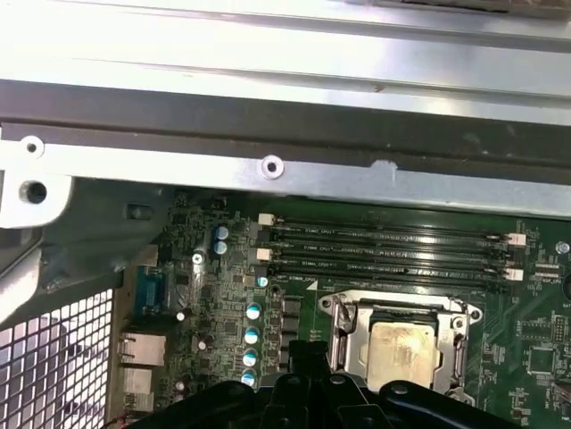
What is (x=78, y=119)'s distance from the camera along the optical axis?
7.2 centimetres

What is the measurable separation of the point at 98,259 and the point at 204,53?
173 millimetres

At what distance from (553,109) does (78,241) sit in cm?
30.3

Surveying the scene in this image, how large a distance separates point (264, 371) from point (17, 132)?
0.19 metres

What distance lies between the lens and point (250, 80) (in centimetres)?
24.8

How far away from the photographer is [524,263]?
0.22 m

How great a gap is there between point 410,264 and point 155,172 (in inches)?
7.26

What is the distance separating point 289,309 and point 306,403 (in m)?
0.12

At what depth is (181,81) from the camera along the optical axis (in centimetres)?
24.7

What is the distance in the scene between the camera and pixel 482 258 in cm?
21.7

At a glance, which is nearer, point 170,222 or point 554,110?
point 170,222

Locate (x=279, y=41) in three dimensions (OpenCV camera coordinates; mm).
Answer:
(-3, -123, 245)

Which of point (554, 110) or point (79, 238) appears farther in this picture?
point (554, 110)

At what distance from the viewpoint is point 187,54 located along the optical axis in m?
0.24

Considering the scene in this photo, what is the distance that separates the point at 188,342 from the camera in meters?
0.22

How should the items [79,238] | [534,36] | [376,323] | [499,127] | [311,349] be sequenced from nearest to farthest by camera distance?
[499,127]
[79,238]
[311,349]
[376,323]
[534,36]

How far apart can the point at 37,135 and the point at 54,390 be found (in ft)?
0.39

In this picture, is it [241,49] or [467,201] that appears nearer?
[467,201]

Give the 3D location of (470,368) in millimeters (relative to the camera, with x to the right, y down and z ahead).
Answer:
(118, 94, 221)

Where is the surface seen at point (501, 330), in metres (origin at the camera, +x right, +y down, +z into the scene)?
(0.138, 0.070, 0.221)

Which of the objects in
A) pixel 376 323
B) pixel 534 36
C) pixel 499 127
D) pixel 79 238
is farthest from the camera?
pixel 534 36

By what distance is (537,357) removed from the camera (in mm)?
221

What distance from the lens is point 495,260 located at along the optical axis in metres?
0.21
